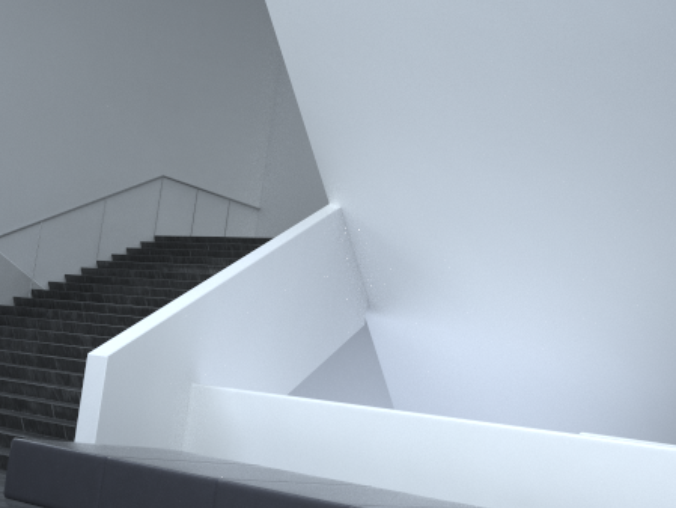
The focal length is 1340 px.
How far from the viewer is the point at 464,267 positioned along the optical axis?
672 inches

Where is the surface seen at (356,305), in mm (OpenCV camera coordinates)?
(268, 742, 19375)

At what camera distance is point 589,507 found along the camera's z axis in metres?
10.9

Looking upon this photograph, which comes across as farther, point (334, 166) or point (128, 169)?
point (128, 169)

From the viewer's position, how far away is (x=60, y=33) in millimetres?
21952

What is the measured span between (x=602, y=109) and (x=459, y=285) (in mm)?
5101

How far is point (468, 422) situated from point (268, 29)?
55.2 ft

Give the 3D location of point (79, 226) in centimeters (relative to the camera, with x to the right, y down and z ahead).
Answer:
(-432, -45, 2265)

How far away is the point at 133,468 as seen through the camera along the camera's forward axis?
29.5ft

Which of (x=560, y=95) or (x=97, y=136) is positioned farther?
(x=97, y=136)

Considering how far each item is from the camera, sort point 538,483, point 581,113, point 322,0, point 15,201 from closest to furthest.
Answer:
point 538,483, point 581,113, point 322,0, point 15,201

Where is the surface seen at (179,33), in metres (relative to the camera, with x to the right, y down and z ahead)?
(-2.90, -4.05, 24.75)

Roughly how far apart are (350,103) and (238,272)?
2.54 meters

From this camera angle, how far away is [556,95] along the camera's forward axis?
13.2 metres

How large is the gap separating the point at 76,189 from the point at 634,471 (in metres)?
14.0

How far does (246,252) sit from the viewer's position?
2156cm

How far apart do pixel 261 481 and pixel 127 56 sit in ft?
52.3

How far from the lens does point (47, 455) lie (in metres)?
9.69

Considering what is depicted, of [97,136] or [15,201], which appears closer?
[15,201]

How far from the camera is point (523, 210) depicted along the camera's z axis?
15.1 meters

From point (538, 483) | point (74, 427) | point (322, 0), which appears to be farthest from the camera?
point (322, 0)

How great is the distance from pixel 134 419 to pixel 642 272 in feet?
18.2

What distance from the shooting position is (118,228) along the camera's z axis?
23.6 metres
